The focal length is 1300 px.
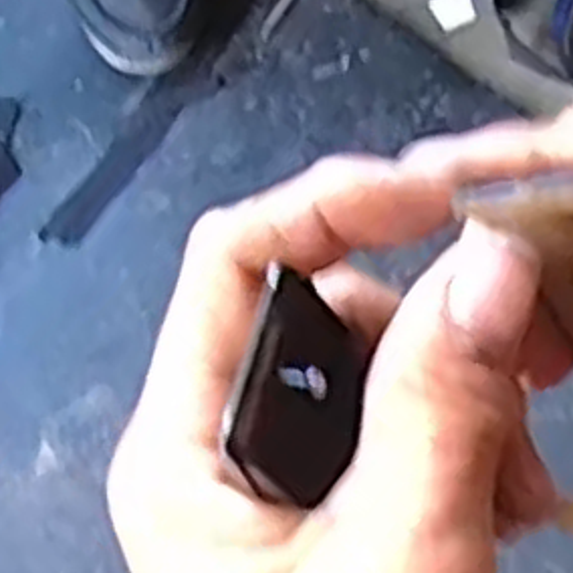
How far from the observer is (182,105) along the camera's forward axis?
86.2 centimetres

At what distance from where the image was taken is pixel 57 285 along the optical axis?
2.653ft

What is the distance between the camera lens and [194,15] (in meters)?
0.872

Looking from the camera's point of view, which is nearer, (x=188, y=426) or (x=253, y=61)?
(x=188, y=426)

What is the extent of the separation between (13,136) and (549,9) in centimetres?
37.3

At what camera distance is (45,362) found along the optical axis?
0.787 metres

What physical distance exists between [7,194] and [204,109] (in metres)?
0.142

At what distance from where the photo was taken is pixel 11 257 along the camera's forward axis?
82.0 cm

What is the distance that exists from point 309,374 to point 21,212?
634 millimetres

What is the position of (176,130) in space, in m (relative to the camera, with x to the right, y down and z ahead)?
(-0.073, -0.104, 0.855)

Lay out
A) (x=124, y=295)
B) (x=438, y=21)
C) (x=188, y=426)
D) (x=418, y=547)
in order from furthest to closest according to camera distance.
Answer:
(x=438, y=21) > (x=124, y=295) > (x=188, y=426) > (x=418, y=547)

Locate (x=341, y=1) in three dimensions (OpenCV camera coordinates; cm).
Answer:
(3.8, -19.7, 88.9)

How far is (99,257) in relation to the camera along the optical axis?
81.6 centimetres

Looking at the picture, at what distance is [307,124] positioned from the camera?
0.847m

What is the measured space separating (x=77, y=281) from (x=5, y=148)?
11.4cm

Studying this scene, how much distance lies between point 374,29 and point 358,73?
3.6 centimetres

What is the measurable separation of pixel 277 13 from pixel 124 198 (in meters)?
0.170

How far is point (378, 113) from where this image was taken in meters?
0.848

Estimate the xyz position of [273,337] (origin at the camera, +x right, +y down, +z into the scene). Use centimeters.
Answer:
(-0.2, 0.9, 22.9)

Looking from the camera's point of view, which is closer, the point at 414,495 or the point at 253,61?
the point at 414,495

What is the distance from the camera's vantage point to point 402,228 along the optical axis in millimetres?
241

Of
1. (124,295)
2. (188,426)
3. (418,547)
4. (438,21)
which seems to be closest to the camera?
(418,547)
